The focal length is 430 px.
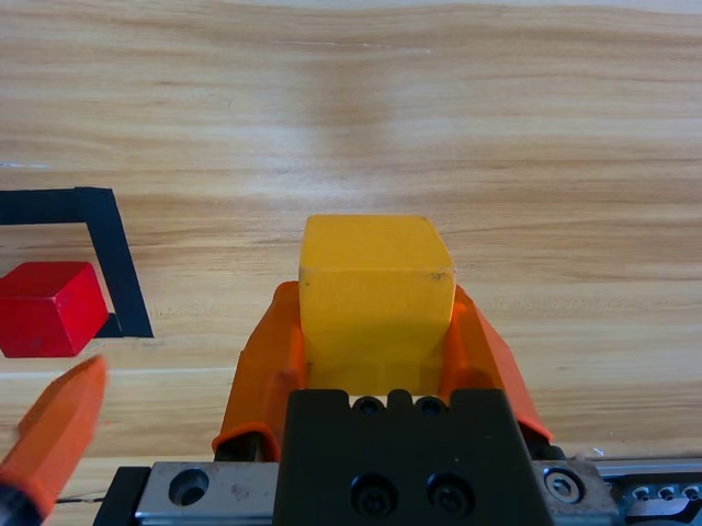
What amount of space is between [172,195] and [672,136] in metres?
0.27

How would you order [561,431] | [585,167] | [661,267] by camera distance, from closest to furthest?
[585,167], [661,267], [561,431]

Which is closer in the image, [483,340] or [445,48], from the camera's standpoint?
[483,340]

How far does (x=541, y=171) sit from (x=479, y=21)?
0.08m

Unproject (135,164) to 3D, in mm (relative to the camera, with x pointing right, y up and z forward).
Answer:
(-113, 56, 225)

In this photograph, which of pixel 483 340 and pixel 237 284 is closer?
pixel 483 340

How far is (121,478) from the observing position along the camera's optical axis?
0.08 metres

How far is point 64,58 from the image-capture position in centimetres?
19.9

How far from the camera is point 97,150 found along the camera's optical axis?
22.0 centimetres

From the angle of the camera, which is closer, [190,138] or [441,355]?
[441,355]

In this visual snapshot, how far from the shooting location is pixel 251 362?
105mm

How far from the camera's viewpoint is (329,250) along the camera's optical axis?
0.12 meters

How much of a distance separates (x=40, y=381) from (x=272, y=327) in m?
0.27

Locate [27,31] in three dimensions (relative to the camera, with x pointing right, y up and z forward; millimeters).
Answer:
(-146, 109, 193)

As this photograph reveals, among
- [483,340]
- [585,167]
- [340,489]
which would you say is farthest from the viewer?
[585,167]

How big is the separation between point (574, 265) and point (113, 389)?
32.2 centimetres

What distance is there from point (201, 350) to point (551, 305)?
0.768 ft

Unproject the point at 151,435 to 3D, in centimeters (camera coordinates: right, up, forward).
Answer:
(-15.3, -12.6, 32.9)

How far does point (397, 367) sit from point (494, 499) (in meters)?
0.06

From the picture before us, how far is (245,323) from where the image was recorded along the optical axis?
279 mm

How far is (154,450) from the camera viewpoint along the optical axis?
13.29 inches

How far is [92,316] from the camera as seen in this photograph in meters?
0.25

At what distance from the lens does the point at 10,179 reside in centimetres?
22.6
